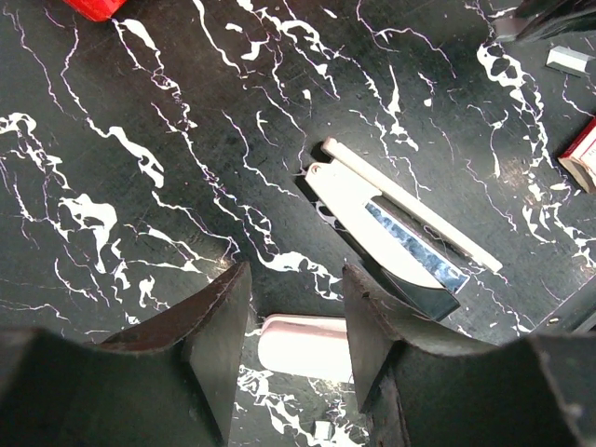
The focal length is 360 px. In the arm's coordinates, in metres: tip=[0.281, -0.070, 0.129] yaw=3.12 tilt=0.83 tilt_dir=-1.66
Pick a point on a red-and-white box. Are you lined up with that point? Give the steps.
Red-and-white box: pixel (578, 158)
Going straight down, the gripper lands at: (282, 247)
Error right in the picture ≈ 0.221 m
Error up in the picture ≈ 0.070 m
Picture right, in the arm's axes = (cos(yaw), sin(yaw)) = (cos(3.12), sin(3.12)) = (-1.000, 0.022)
Picture up, in the arm's axes = (-sin(yaw), cos(yaw)) = (-0.022, -1.000)
Move = error right · picture right + error up · picture up = 0.221 · (-1.000, 0.022) + 0.070 · (-0.022, -1.000) = (-0.223, -0.065) m
Target = tip + move = (0.281, -0.070) + (-0.223, -0.065) = (0.058, -0.135) m
Length of the move = √((-0.223)² + (-0.065)²) = 0.232 m
Lined up (within 0.02 m)? 0.232 ≥ 0.02, so no
